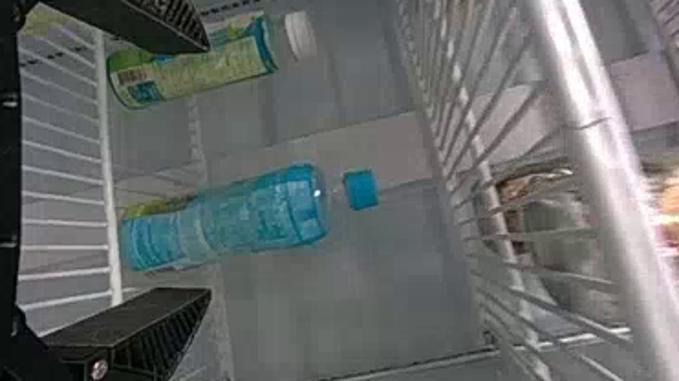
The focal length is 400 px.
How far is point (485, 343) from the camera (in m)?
0.42
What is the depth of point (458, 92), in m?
0.28
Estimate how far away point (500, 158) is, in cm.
45.1
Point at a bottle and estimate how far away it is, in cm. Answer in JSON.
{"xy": [266, 213], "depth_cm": 28.8}
